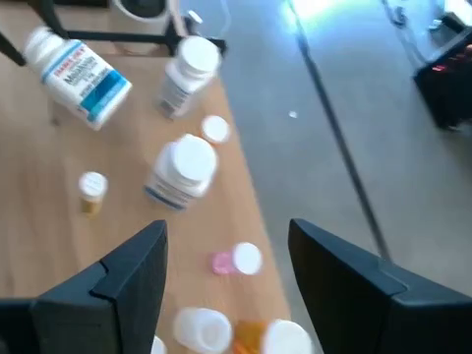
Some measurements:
lateral and vertical gripper move to the white bottle at (86, 85) (cm; count right and up as positive) = (-11.3, 3.4)
fingertips → the small yellow-labelled vial at (92, 181) (cm) = 15.5
fingertip approach offset of the white bottle at (86, 85) (cm) = 19.0
